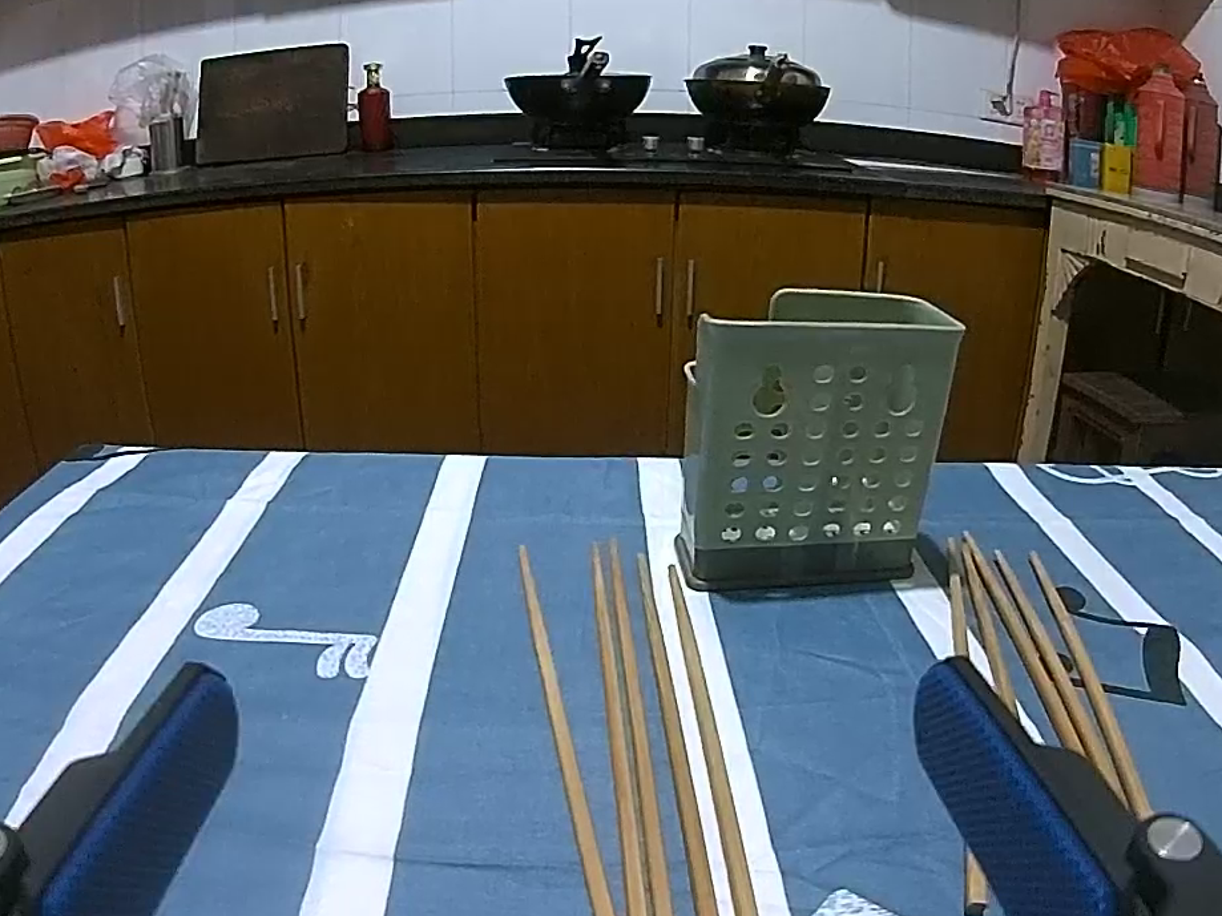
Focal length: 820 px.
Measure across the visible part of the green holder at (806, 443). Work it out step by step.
Real size ≈ 15.7 cm
Edge pixels: (817, 586), (827, 288)
Size in the image = sqrt((827 - 817)^2 + (586 - 288)^2) = 298 px
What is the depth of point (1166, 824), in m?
0.065
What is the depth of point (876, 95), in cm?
187.1
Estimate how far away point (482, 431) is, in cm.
164.0
